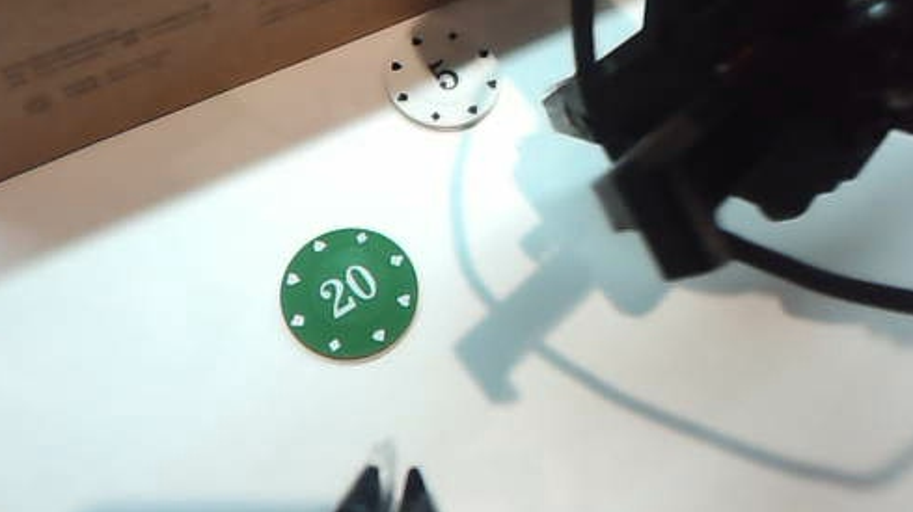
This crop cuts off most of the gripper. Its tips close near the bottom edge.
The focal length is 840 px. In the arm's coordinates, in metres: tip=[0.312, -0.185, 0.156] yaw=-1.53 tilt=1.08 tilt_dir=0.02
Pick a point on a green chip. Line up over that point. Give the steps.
Green chip: pixel (349, 283)
Spot straight below the gripper: below the image
Error right in the image ≈ -0.021 m
Error up in the image ≈ 0.082 m
Image right, in the arm's axes = (cos(yaw), sin(yaw)) = (cos(-1.53), sin(-1.53)) = (0.041, -0.999)
Image up, in the arm's axes = (-sin(yaw), cos(yaw)) = (0.999, 0.041)
Move = error right × image right + error up × image up = -0.021 × (0.041, -0.999) + 0.082 × (0.999, 0.041) = (0.081, 0.024) m
Goal = tip + move = (0.312, -0.185) + (0.081, 0.024) = (0.393, -0.161) m
Distance to move = √(0.081² + 0.024²) = 0.084 m
Lined up before the move (within 0.02 m)? 0.084 ≥ 0.02, so no
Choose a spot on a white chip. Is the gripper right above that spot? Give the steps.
White chip: pixel (440, 69)
Spot straight below the gripper: below the image
Error right in the image ≈ 0.002 m
Error up in the image ≈ 0.158 m
Image right, in the arm's axes = (cos(yaw), sin(yaw)) = (cos(-1.53), sin(-1.53)) = (0.041, -0.999)
Image up, in the arm's axes = (-sin(yaw), cos(yaw)) = (0.999, 0.041)
Move = error right × image right + error up × image up = 0.002 × (0.041, -0.999) + 0.158 × (0.999, 0.041) = (0.158, 0.004) m
Goal = tip + move = (0.312, -0.185) + (0.158, 0.004) = (0.470, -0.181) m
Distance to move = √(0.158² + 0.004²) = 0.158 m
Lined up (within 0.02 m)? 0.158 ≥ 0.02, so no
